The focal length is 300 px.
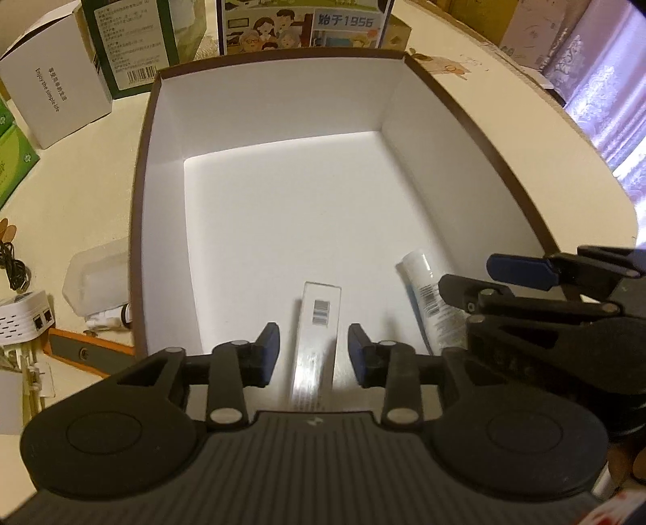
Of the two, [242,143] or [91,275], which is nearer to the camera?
[91,275]

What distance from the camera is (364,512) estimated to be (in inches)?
1.38

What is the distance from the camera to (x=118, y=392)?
6.0 centimetres

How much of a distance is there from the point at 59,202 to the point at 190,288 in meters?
0.230

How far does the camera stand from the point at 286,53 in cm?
22.9

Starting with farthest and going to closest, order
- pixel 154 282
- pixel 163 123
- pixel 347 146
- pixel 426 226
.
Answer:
pixel 347 146 > pixel 426 226 > pixel 163 123 > pixel 154 282

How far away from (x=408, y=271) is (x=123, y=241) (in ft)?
0.869

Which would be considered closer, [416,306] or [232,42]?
[416,306]

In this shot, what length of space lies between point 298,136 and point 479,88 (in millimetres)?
437

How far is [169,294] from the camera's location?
0.168 meters

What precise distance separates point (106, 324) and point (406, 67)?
367 mm

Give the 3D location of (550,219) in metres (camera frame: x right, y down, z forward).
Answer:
(0.343, -0.053, 0.336)

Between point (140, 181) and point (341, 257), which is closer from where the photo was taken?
point (140, 181)

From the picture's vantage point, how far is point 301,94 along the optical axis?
273 millimetres

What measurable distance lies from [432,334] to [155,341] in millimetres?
198

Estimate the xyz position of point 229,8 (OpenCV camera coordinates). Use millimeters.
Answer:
(-98, -287, 250)

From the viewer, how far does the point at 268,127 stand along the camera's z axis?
11.74 inches

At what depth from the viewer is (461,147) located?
22.3cm

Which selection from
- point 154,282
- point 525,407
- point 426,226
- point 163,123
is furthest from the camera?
point 426,226

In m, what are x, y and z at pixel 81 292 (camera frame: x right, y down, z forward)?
(-0.219, 0.034, 0.220)

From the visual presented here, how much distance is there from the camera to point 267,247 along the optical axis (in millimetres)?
263

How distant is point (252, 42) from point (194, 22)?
205 mm

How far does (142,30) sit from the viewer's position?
0.269 meters
